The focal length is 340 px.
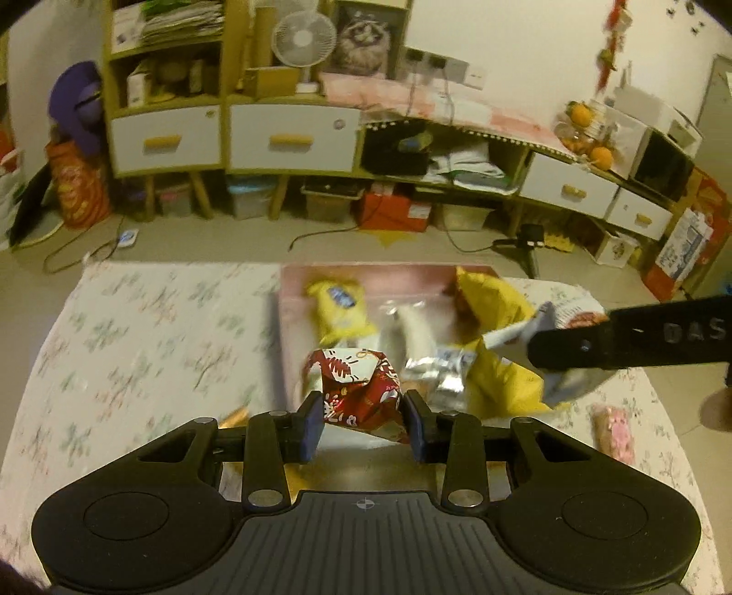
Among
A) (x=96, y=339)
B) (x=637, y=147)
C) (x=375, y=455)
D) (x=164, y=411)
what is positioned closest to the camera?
(x=375, y=455)

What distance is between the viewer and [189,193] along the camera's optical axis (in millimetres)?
951

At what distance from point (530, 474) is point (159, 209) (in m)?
1.271

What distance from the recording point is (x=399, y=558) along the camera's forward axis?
0.046 m

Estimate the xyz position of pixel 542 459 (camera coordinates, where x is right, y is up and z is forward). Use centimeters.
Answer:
(4.2, -3.4, 6.9)

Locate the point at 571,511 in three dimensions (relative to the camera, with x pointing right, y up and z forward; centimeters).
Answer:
(3.9, -3.7, 4.9)

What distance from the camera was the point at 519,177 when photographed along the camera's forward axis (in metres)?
1.002

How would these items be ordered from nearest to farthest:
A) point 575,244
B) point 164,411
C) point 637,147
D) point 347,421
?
1. point 347,421
2. point 164,411
3. point 637,147
4. point 575,244

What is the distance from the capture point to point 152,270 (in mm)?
365

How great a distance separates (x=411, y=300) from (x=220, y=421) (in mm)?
245

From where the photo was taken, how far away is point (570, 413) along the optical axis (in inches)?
12.22

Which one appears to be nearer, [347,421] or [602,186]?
[347,421]

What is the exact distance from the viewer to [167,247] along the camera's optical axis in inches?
35.33

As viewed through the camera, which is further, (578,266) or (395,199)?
(578,266)

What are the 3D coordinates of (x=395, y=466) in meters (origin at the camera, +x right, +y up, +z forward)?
(0.022, -0.117, 0.250)

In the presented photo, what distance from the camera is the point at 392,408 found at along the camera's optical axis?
139 millimetres

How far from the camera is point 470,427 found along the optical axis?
92 millimetres

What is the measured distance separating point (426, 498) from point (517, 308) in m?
0.268

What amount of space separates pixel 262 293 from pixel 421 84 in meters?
1.004

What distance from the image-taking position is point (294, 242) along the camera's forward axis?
998mm

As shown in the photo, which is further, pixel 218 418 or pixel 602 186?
pixel 602 186

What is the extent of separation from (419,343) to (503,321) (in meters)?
0.083

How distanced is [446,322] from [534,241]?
2.752 ft
